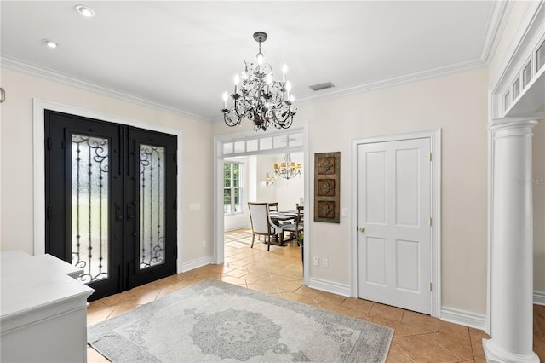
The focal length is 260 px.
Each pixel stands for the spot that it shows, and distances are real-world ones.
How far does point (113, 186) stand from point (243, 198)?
585 cm

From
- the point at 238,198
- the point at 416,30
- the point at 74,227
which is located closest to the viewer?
the point at 416,30

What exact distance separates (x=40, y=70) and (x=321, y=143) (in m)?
3.45

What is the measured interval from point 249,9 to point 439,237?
2941 mm

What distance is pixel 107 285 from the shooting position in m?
3.54

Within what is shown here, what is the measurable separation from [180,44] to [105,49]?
2.52 ft

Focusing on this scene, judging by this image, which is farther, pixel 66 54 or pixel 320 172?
pixel 320 172

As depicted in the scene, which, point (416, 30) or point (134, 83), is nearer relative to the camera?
point (416, 30)

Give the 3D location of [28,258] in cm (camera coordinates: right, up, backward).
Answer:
(-214, -67, -232)

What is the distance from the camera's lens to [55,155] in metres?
3.10

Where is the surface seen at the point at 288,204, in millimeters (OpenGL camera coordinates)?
(592, -880, -9953)

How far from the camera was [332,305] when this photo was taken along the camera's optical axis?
3.25m

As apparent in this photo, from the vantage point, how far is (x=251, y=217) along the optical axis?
6.72 m

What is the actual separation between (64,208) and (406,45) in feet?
13.6

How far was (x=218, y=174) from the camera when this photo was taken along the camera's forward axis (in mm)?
5074

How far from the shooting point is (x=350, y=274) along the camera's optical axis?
11.5ft

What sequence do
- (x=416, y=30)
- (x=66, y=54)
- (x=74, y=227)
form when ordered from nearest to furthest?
(x=416, y=30) < (x=66, y=54) < (x=74, y=227)

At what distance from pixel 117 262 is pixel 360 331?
3.22m

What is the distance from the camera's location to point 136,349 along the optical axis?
2.34m

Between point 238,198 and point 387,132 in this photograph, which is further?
point 238,198

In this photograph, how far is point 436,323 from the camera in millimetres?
2824

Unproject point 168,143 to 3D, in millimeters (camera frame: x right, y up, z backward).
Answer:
(-1722, 625, -4371)

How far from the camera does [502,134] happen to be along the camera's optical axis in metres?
2.15
